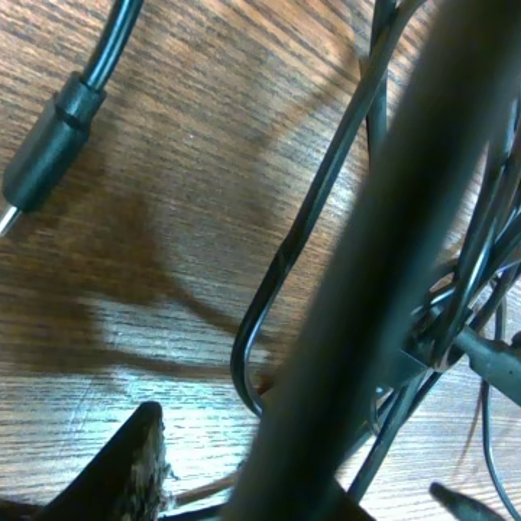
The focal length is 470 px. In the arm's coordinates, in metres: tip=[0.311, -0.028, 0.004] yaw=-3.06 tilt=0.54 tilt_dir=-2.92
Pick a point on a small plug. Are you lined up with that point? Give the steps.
Small plug: pixel (49, 149)
Where the gripper would land: (168, 374)
Offset right in the picture ≈ -0.024 m
Offset up in the picture ≈ 0.055 m
Picture right, in the arm's axes = (cos(yaw), sin(yaw)) = (cos(-3.06), sin(-3.06)) = (-0.997, -0.082)
Picture up, in the arm's axes = (-sin(yaw), cos(yaw)) = (0.082, -0.997)
Move = offset right × picture right + offset up × picture up = -0.024 × (-0.997, -0.082) + 0.055 × (0.082, -0.997) = (0.028, -0.053) m
Goal = tip + move = (0.311, -0.028) + (0.028, -0.053) = (0.339, -0.081) m
Distance to move = √(0.028² + (-0.053)²) = 0.060 m
Lined up (within 0.02 m)? 0.060 ≥ 0.02, so no
